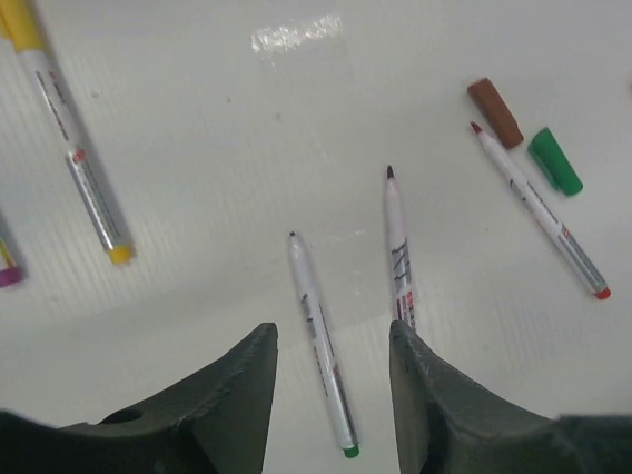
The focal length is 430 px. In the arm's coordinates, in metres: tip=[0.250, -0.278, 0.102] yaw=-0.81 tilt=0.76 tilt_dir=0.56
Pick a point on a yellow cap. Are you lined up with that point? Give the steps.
Yellow cap: pixel (16, 25)
Going straight down, the gripper lands at: (310, 290)
Gap right in the image ≈ -0.127 m
Gap up in the image ≈ 0.122 m
Image right, in the arm's axes = (cos(yaw), sin(yaw)) = (cos(-0.81), sin(-0.81)) = (0.689, -0.724)
Image up, in the arm's axes = (-sin(yaw), cos(yaw)) = (0.724, 0.689)
Move = gap right × image right + gap up × image up = -0.127 × (0.689, -0.724) + 0.122 × (0.724, 0.689) = (0.001, 0.176) m
New position = tip + move = (0.250, -0.278) + (0.001, 0.176) = (0.251, -0.102) m
Length of the move = √(0.001² + 0.176²) = 0.176 m
Lined up (within 0.02 m)? 0.176 ≥ 0.02, so no
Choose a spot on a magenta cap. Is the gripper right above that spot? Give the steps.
Magenta cap: pixel (9, 276)
Going straight down, the gripper lands at: (310, 290)
Gap right in the image ≈ -0.141 m
Gap up in the image ≈ 0.011 m
Image right, in the arm's axes = (cos(yaw), sin(yaw)) = (cos(-0.81), sin(-0.81)) = (0.689, -0.724)
Image up, in the arm's axes = (-sin(yaw), cos(yaw)) = (0.724, 0.689)
Move = gap right × image right + gap up × image up = -0.141 × (0.689, -0.724) + 0.011 × (0.724, 0.689) = (-0.089, 0.110) m
New position = tip + move = (0.250, -0.278) + (-0.089, 0.110) = (0.161, -0.168) m
Length of the move = √((-0.089)² + 0.110²) = 0.141 m
Lined up (within 0.02 m)? 0.141 ≥ 0.02, so no
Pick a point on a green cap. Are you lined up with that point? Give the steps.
Green cap: pixel (543, 148)
Going straight down, the gripper lands at: (310, 290)
Gap right in the image ≈ 0.130 m
Gap up in the image ≈ 0.078 m
Image right, in the arm's axes = (cos(yaw), sin(yaw)) = (cos(-0.81), sin(-0.81)) = (0.689, -0.724)
Image up, in the arm's axes = (-sin(yaw), cos(yaw)) = (0.724, 0.689)
Move = gap right × image right + gap up × image up = 0.130 × (0.689, -0.724) + 0.078 × (0.724, 0.689) = (0.146, -0.040) m
New position = tip + move = (0.250, -0.278) + (0.146, -0.040) = (0.396, -0.318) m
Length of the move = √(0.146² + (-0.040)²) = 0.151 m
Lined up (within 0.02 m)? 0.151 ≥ 0.02, so no
